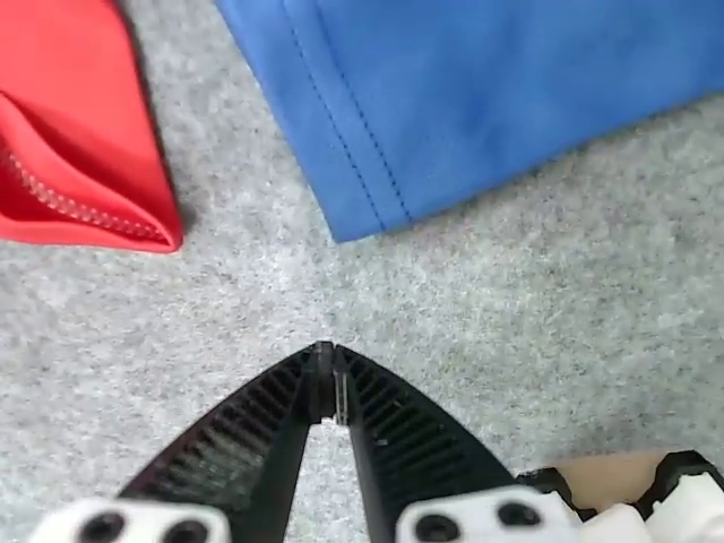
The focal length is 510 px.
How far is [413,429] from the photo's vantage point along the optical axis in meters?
0.10

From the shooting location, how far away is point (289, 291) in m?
0.16

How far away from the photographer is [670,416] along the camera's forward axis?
0.579ft

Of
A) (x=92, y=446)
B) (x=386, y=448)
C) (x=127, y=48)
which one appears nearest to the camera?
(x=386, y=448)

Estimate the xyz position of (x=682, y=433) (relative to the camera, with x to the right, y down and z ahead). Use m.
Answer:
(0.116, 0.058, 0.179)

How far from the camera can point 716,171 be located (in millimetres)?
142

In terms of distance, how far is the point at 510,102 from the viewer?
0.425 feet

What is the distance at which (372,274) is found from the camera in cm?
15.3

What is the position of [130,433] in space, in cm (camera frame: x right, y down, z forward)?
(-7.6, 5.8, 17.9)

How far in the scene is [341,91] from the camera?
0.410 ft

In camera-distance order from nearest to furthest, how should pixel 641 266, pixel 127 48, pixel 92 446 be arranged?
pixel 127 48, pixel 641 266, pixel 92 446

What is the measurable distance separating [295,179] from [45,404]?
11.7 centimetres

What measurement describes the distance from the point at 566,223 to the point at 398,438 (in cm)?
8.7

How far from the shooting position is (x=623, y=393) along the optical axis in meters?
0.17

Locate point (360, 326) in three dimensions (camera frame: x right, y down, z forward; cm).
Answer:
(0.3, 1.9, 16.1)

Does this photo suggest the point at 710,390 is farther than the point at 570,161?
Yes

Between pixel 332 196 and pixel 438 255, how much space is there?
38 millimetres

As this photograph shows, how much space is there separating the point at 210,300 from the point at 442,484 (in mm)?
97

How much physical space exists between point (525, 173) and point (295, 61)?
0.223 ft

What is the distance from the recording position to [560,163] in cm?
14.0

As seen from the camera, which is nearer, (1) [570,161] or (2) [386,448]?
(2) [386,448]

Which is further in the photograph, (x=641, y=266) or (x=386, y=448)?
(x=641, y=266)

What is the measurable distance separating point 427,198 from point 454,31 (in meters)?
0.04
